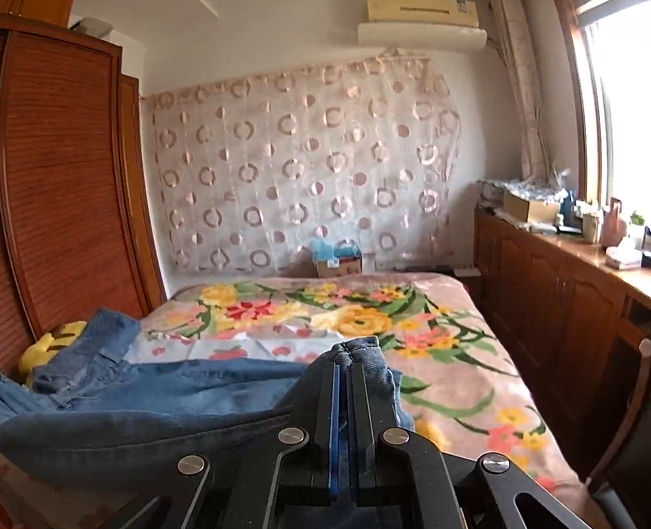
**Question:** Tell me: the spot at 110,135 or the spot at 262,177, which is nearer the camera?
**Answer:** spot at 110,135

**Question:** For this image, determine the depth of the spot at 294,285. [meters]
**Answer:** 1.53

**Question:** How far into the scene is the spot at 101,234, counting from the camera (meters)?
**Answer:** 1.22

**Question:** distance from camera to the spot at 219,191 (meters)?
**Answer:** 2.26

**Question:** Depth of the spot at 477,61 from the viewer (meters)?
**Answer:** 1.89

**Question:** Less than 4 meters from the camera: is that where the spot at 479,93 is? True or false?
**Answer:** true

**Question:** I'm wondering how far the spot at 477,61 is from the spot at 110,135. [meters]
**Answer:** 2.33

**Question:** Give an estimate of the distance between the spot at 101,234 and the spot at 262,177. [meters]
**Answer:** 1.22

